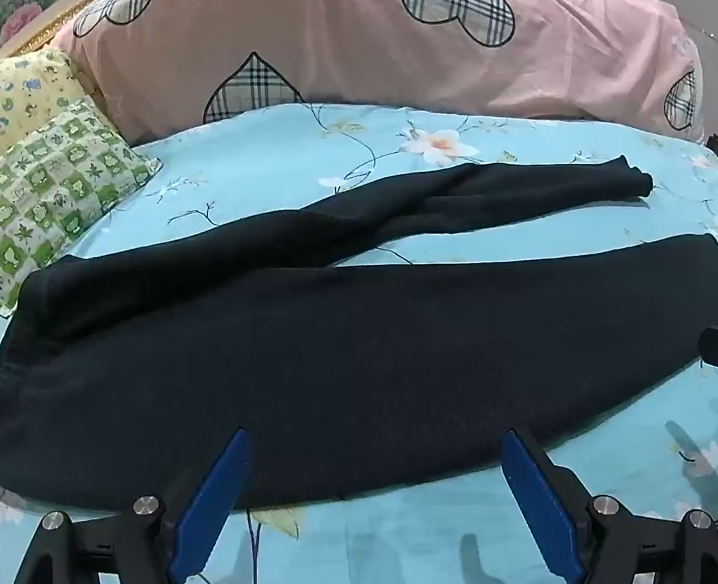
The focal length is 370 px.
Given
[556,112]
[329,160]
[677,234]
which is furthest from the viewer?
[556,112]

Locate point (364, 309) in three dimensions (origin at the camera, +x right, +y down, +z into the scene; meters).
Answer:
(0.004, 0.012, 0.245)

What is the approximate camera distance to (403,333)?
22.7 centimetres

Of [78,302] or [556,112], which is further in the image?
[556,112]

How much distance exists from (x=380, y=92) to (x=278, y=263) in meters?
0.482

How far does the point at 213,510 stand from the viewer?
0.260 feet

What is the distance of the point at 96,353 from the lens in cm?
23.2

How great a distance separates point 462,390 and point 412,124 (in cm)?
52.0

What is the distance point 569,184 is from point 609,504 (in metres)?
0.402

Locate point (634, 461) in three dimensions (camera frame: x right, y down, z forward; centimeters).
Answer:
(15.6, 9.2, 14.8)

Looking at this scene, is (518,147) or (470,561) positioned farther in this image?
(518,147)

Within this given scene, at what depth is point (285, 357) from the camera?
219 millimetres

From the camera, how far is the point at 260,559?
5.40 inches

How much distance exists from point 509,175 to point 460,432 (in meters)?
0.333

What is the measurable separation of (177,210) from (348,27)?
0.433 meters

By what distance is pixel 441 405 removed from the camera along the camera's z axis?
187 millimetres

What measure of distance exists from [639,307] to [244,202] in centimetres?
41.9

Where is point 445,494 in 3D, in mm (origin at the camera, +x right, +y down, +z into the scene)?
(42, 98, 156)

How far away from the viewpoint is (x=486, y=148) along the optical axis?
51.2 centimetres

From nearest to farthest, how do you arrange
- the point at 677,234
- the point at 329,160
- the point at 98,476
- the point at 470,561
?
1. the point at 470,561
2. the point at 98,476
3. the point at 677,234
4. the point at 329,160

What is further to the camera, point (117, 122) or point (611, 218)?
point (117, 122)

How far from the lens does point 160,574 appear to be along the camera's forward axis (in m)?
0.048

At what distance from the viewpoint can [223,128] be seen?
0.592 meters
